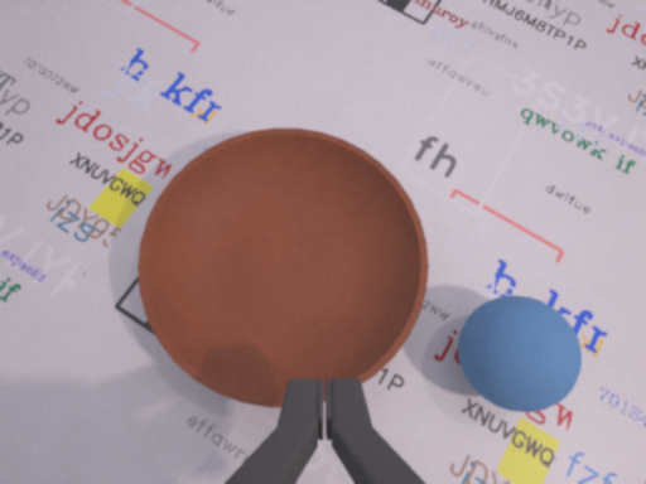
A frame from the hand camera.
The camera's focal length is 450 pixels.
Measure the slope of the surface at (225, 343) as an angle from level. 34°
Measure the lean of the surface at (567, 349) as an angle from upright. 66°
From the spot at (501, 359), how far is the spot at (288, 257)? 3.7 inches
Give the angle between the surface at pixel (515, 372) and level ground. 36°
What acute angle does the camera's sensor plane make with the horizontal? 18°
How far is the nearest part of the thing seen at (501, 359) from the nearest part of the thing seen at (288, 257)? 0.7 inches
